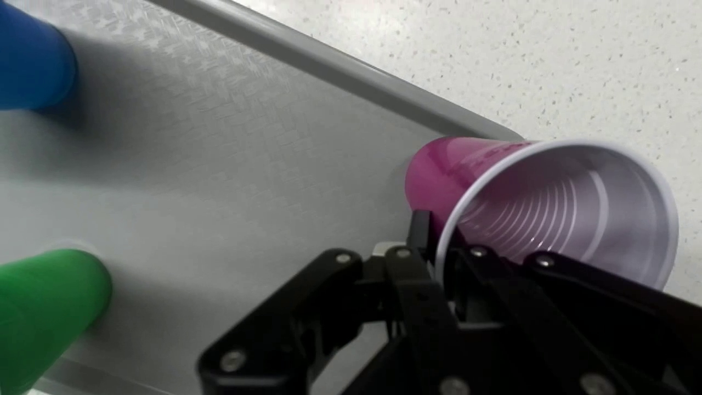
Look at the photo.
Question: How far away from the viewer does point (464, 256) sit (cm)? Tell me briefly.
Answer: The depth is 12.7 centimetres.

Question: For this image, determine the depth of point (461, 130). In cm, please. Tell me briefly.
Answer: Looks like 27.8 centimetres.

Question: I need to know: is point (6, 342) over 11 centimetres from the camera?
Answer: yep

Question: Is point (210, 38) nearer the camera than point (39, 294), or is it the reverse? Tell me briefly.
Answer: It looks like point (39, 294) is nearer.

Question: Depth reading at point (202, 291) (cm)? Tell me briefly.
Answer: I'd say 29.9 centimetres.

Question: Check whether the distance from the camera to point (272, 254) exceeds 72 centimetres.
Answer: nope

